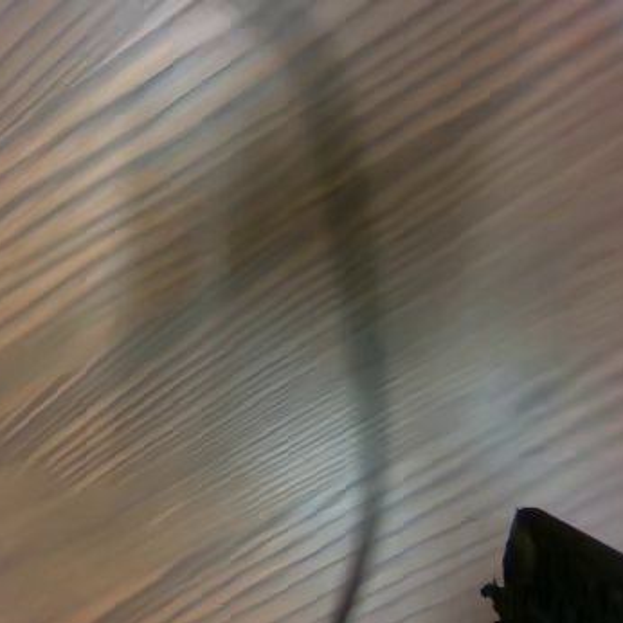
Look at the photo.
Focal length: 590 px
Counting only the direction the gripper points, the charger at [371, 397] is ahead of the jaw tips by 10 centimetres.
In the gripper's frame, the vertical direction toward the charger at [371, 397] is down.
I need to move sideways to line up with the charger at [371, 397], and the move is 5 centimetres right.
